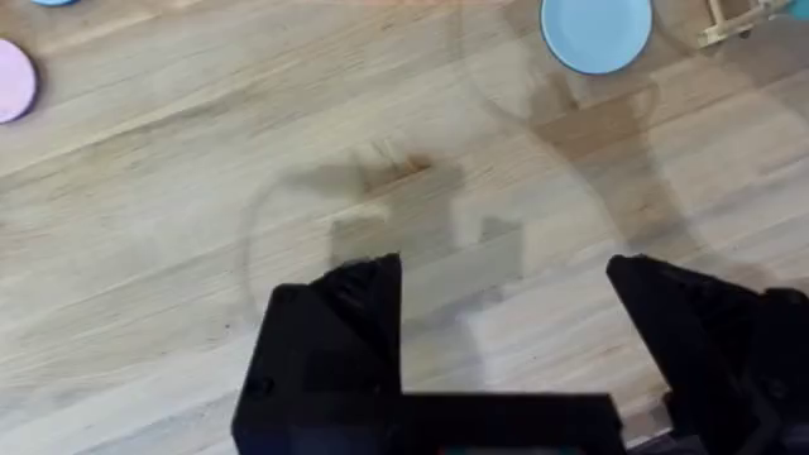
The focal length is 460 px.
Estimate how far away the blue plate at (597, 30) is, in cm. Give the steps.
Real span: about 10.8 cm
Opposite edges: (544, 37), (647, 37)
Span in pixels = 647 - 544 = 103 px
Distance = focal length * real span / span in pixels = 460 * 10.8 / 103 = 48.2 cm
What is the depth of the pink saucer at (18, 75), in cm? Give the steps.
Real span: about 6.3 cm
Opposite edges: (18, 48), (18, 116)
Span in pixels = 116 - 48 = 68 px
Distance = focal length * real span / span in pixels = 460 * 6.3 / 68 = 42.6 cm
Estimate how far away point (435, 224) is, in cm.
47.2
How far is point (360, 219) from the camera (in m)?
0.466
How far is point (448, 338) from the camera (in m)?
0.477
